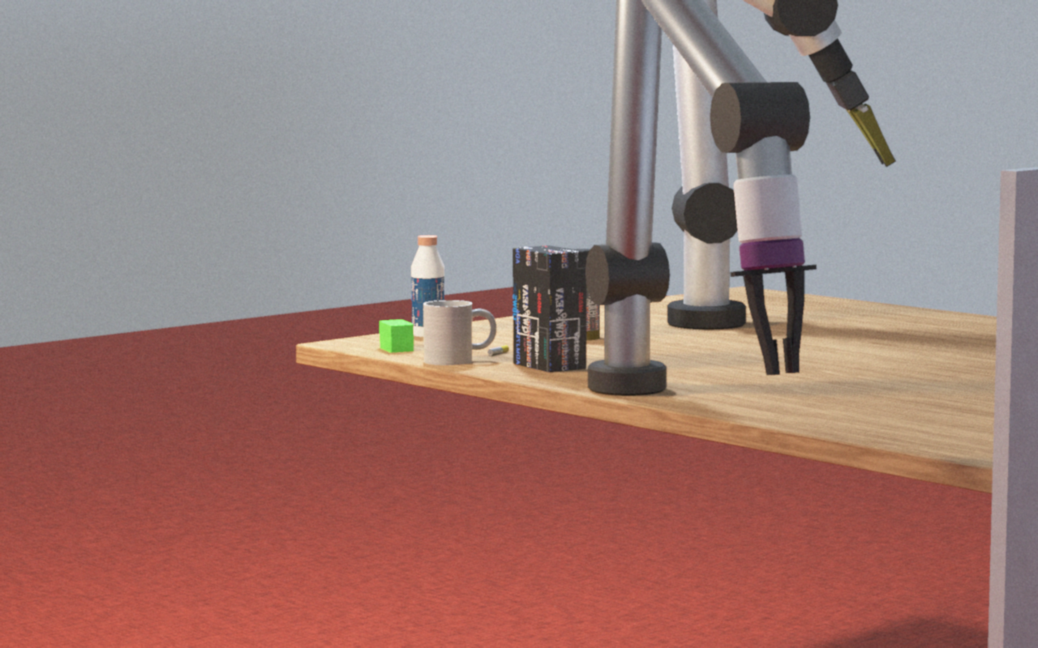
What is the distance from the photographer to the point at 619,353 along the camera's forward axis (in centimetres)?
294.7

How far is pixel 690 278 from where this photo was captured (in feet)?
11.666

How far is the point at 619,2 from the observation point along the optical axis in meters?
2.859

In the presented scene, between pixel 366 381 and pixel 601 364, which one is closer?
pixel 601 364

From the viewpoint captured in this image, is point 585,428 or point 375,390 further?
point 375,390

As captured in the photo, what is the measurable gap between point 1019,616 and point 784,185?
550 mm

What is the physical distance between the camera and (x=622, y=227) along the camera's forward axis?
291.6 cm

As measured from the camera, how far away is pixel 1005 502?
8.022 ft

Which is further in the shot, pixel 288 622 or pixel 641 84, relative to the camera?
pixel 288 622

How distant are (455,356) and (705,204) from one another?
55.3cm

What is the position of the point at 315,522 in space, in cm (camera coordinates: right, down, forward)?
(-48.0, 46.6, 522.2)

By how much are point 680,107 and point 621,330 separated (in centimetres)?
69.0

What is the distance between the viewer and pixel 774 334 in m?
3.474

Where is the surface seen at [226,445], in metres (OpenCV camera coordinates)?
(-0.809, 0.336, 6.149)

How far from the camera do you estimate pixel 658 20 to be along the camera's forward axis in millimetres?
2745

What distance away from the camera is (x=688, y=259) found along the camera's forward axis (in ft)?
11.661

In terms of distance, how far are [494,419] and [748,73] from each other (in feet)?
13.099

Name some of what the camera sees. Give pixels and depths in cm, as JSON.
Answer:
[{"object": "mug", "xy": [452, 332], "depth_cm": 318.6}, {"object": "block", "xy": [396, 336], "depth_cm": 330.9}]
